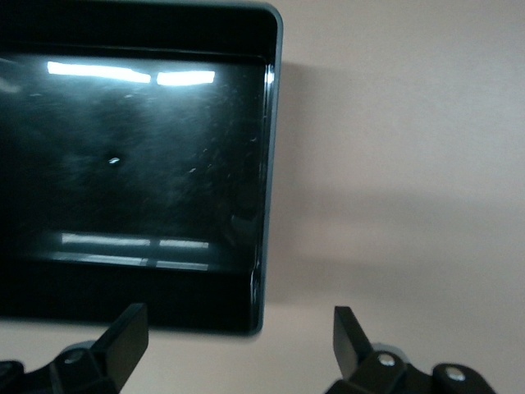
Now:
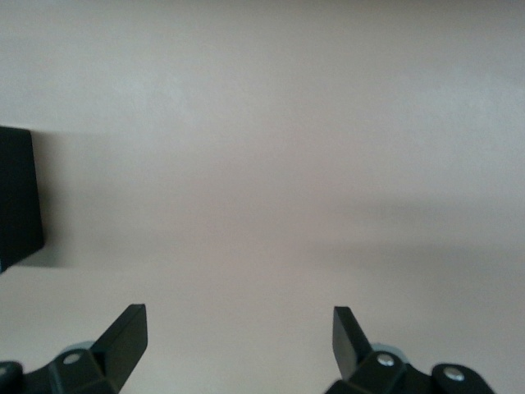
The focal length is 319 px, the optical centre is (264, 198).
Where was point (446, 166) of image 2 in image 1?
[427, 168]
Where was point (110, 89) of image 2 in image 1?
out of view
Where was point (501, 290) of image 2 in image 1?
[483, 361]
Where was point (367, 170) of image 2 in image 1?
[301, 162]
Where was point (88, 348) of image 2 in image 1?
on the gripper
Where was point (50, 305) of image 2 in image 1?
out of view
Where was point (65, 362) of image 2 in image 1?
on the gripper
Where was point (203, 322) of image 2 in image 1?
hidden
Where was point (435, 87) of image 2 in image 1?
[425, 34]
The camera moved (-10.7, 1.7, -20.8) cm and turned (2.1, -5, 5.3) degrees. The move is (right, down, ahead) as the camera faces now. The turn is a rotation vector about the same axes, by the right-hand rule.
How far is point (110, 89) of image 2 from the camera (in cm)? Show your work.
Match in image 1: out of view, so can't triangulate
Depth by eye ≈ 53.8 cm
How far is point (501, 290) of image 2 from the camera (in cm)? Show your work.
Match in image 1: (483, 361)
Lens distortion: small
With the camera's turn undone = (483, 361) rotated by (-2.1, 5, -5.3) degrees = (548, 364)
Disparity in y = 364 - 290 = 74 px
Pixels from centre = 364 - 198 = 166 px
Depth = (focal length × move down - pixels from centre × move ahead) / disparity = (319 × 1.7 - 166 × (-20.8)) / 74 = (542.3 - (-3452.8)) / 74 = 3995.1 / 74 = 54.0 cm
